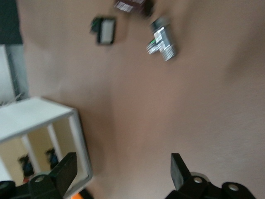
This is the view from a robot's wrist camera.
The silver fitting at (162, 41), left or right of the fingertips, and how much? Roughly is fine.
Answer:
Something like 53 mm to the right.
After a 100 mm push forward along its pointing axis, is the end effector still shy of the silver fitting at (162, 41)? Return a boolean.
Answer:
False
